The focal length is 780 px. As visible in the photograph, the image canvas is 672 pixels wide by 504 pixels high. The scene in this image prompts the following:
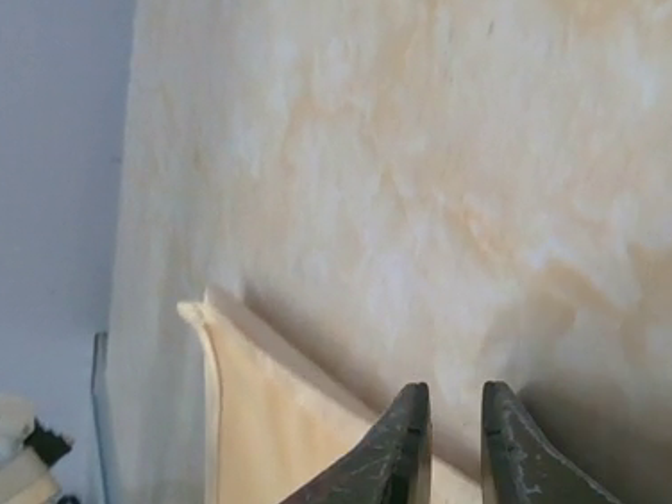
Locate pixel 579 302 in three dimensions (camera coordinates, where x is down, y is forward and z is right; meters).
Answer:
(0.009, 0.127, 0.041)

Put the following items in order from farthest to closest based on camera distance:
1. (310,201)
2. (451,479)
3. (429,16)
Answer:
(310,201), (429,16), (451,479)

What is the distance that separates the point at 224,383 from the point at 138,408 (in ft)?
1.002

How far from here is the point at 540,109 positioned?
13.8cm

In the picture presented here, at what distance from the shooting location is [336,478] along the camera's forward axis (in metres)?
0.096

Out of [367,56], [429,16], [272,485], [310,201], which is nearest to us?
[429,16]

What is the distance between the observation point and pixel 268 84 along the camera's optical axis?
0.296 metres

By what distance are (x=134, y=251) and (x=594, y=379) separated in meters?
0.522

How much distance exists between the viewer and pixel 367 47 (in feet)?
0.697

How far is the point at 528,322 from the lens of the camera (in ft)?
0.463

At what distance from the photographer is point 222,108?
361 mm

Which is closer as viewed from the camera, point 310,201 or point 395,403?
point 395,403

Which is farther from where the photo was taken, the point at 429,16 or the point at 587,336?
the point at 429,16

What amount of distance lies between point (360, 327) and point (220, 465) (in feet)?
0.492

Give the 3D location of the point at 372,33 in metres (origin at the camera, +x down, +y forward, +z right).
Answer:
(-0.058, 0.209, 0.010)

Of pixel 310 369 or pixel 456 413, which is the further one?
pixel 310 369

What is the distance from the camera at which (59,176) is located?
73.4cm

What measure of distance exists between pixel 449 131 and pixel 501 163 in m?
0.023

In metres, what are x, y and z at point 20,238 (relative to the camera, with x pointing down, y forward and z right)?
(-0.011, 0.762, -0.280)

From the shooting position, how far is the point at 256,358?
255mm

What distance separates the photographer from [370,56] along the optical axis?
21.1cm

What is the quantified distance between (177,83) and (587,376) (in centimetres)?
37.6

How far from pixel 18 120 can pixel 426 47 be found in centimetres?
58.7
